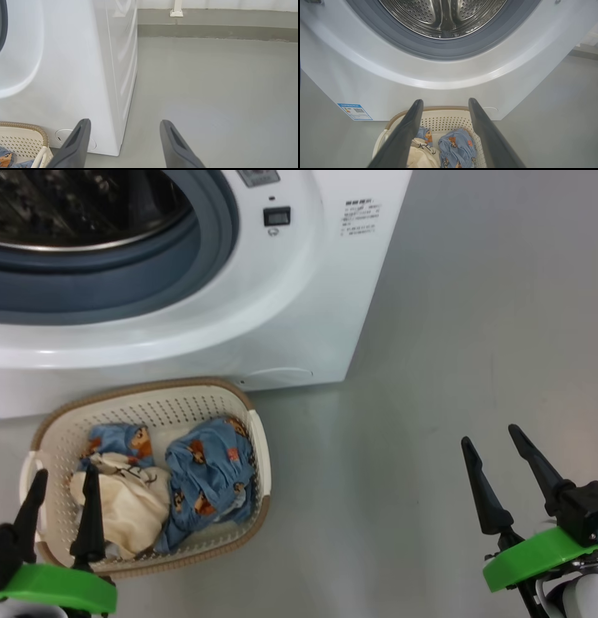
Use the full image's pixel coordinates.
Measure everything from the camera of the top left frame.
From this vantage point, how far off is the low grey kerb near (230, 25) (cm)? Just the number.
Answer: 96.2
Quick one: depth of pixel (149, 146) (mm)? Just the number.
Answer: 490
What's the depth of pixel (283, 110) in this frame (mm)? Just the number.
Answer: 620
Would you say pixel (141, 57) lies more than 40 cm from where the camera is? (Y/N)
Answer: Y
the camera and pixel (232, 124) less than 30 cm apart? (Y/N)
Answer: N
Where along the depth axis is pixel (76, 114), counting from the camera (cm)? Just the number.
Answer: 33.0
